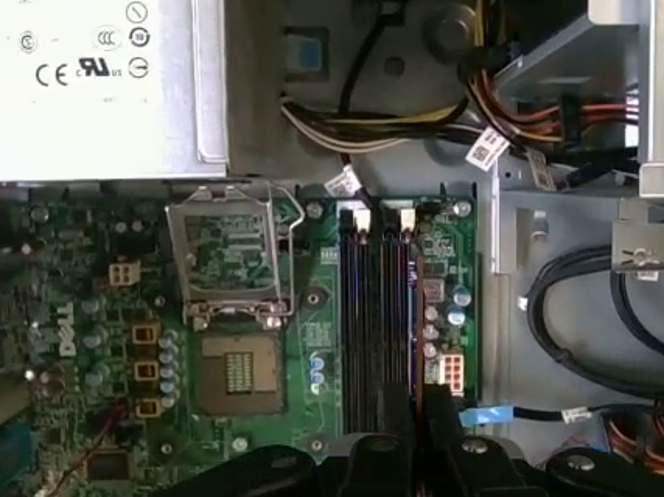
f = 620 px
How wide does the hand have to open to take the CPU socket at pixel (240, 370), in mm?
43 millimeters
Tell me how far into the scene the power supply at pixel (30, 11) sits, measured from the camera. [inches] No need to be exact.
6 inches
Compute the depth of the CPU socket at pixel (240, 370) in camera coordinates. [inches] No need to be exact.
12 inches
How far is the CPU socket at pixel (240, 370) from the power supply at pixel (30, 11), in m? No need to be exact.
0.20 meters
